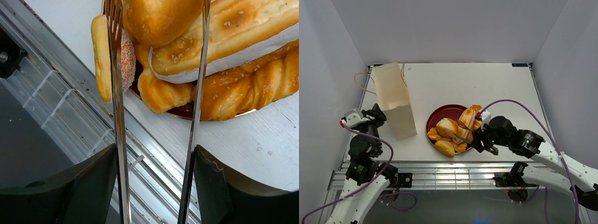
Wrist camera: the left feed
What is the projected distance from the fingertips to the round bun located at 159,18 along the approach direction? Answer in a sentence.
The remaining forward travel before the fingers are even with the round bun located at 159,18 is 111 millimetres.
